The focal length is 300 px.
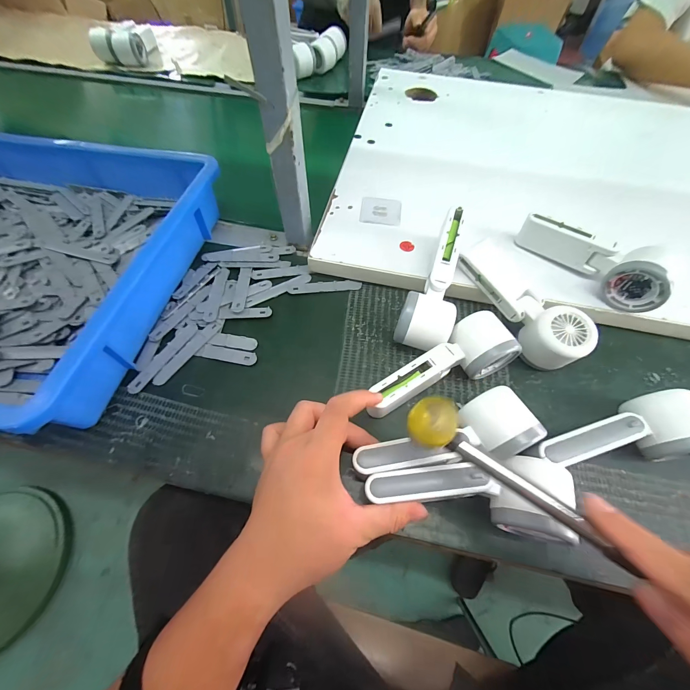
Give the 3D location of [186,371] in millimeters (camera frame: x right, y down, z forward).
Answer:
(-176, 30, 337)

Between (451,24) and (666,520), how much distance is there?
8.882 feet

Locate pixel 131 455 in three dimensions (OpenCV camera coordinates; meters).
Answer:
(-0.205, 0.106, 0.291)

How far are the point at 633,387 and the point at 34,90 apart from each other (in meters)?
1.991

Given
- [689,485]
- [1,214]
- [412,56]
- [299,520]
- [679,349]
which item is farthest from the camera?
[412,56]

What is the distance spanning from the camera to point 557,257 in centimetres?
37.7

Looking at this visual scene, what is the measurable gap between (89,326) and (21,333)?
14.0cm

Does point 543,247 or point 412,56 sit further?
point 412,56

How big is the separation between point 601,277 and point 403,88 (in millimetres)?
549

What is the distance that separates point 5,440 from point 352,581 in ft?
2.737

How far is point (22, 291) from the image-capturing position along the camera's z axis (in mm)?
352

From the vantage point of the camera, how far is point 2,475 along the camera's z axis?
1.019 meters

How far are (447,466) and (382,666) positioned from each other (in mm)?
405

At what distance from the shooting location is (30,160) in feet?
1.530

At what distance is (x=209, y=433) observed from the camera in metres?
0.303

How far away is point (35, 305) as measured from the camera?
13.52 inches

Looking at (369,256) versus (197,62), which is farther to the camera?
(197,62)

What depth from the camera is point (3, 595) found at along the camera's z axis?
925mm

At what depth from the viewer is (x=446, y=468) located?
9.84 inches

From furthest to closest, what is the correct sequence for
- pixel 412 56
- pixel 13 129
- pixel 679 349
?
pixel 13 129 → pixel 412 56 → pixel 679 349

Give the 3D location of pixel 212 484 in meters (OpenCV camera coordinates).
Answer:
(-0.123, 0.129, 0.280)

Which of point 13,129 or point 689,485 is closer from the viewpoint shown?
point 689,485

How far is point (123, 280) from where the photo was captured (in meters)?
0.298
